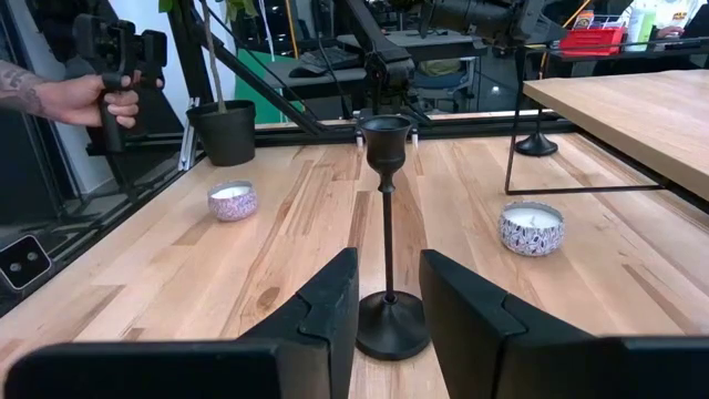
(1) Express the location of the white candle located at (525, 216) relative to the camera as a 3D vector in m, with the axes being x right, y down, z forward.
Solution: (0.171, 0.017, 0.374)
